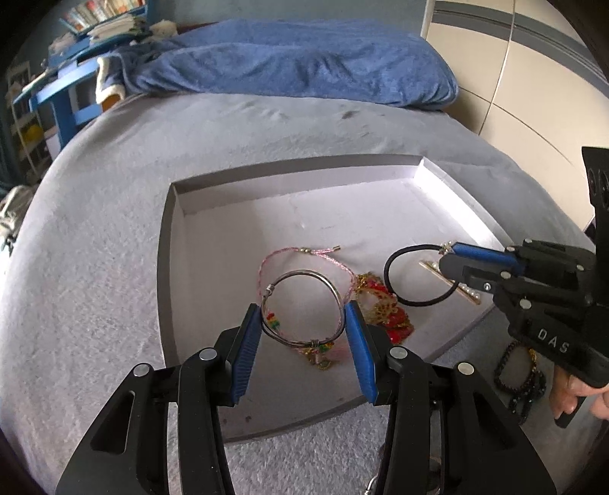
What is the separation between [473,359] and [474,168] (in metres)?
0.438

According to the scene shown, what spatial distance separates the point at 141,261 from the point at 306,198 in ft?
0.524

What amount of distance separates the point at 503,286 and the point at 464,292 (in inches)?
2.89

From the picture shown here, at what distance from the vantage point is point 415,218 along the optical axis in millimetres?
222

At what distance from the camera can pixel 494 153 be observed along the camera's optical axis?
0.529 m

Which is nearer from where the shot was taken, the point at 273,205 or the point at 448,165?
the point at 273,205

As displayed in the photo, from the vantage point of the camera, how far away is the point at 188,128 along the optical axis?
0.341 m

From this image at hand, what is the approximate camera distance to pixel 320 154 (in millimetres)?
306

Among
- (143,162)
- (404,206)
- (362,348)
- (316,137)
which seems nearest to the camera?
(362,348)

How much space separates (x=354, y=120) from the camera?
42.9cm

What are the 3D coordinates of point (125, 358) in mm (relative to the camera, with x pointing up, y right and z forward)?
(-68, -114, 105)

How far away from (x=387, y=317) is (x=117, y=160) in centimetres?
40.4

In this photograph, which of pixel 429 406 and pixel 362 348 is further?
pixel 362 348

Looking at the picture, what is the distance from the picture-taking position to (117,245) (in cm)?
16.1

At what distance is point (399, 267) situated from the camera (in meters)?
0.179

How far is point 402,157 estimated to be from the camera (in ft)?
0.812

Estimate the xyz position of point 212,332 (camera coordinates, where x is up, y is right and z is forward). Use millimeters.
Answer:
(-50, -56, 129)
